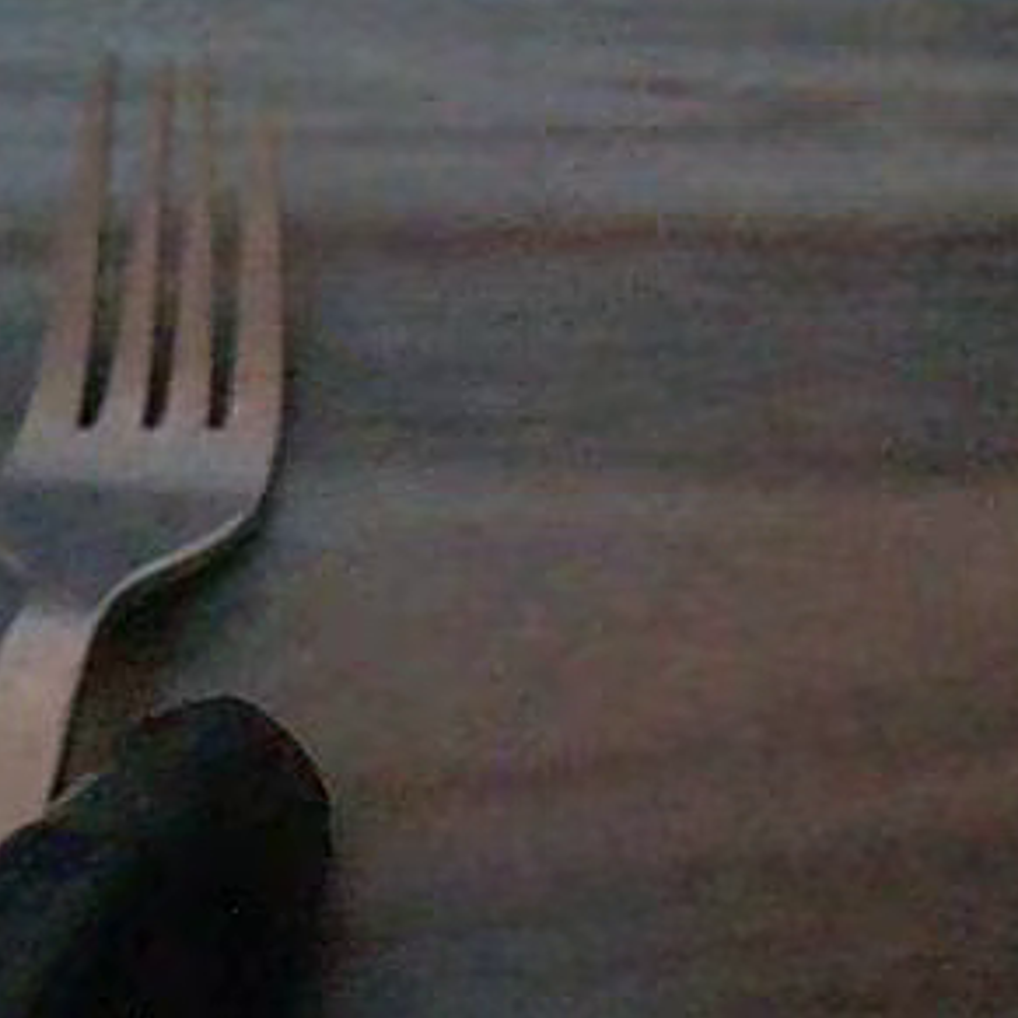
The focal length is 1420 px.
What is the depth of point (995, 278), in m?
0.147
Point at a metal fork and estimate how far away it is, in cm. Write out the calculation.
Position in the image: (134, 481)
Endpoints: (0, 477), (238, 534)
Size in the image = √((238 − 0)² + (534 − 477)²) = 245 px
Actual size ≈ 2.1 cm
Depth = focal length × actual size / size in the image = 1420 × 2.1 / 245 = 12.2 cm
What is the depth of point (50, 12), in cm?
16.7
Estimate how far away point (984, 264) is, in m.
0.148
